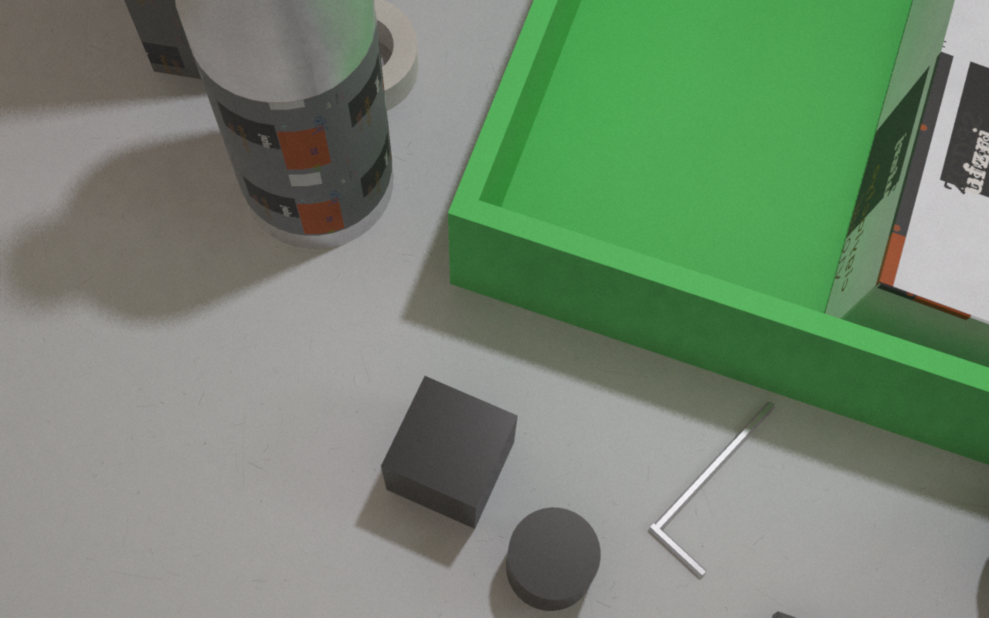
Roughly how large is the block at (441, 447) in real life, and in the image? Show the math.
Physical size ≈ 4.4 cm
Endpoints: (398, 429), (499, 473)
Size in pixels = sqrt((499 - 398)^2 + (473 - 429)^2) = 110 px
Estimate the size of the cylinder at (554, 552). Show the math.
Physical size ≈ 4.1 cm
Endpoints: (528, 605), (574, 513)
Size in pixels = sqrt((574 - 528)^2 + (605 - 513)^2) = 103 px
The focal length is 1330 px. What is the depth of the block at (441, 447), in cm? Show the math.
Distance from the camera = focal length * physical size / size in pixels = 1330 * 4.4 / 110 = 53.2 cm
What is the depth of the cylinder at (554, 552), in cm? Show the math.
Distance from the camera = focal length * physical size / size in pixels = 1330 * 4.1 / 103 = 52.9 cm
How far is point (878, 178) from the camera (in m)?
0.577
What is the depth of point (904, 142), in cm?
55.5
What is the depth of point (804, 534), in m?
0.560
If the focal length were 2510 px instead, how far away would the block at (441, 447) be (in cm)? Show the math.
Distance from the camera = focal length * physical size / size in pixels = 2510 * 4.4 / 110 = 100.4 cm
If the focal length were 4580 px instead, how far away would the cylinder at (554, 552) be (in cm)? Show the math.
Distance from the camera = focal length * physical size / size in pixels = 4580 * 4.1 / 103 = 182.3 cm
